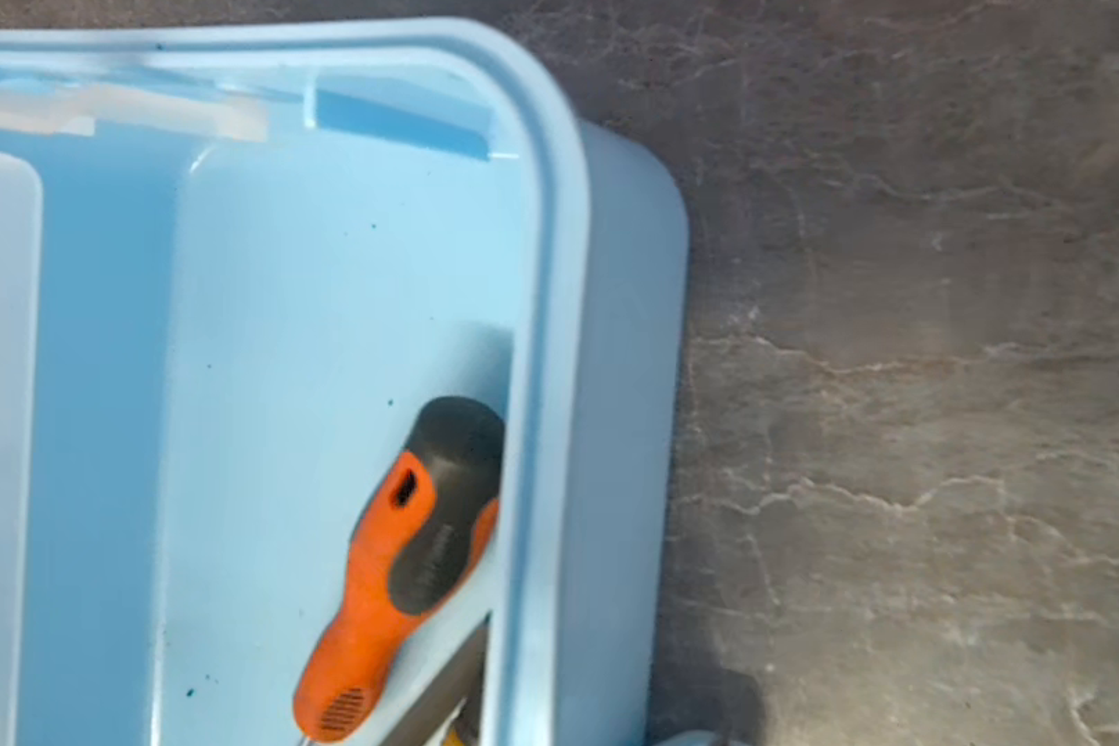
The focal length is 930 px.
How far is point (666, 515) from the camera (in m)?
0.186
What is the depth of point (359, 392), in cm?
20.7
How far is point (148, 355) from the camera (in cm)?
22.6
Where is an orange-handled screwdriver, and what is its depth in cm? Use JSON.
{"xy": [430, 519], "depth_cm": 17.3}
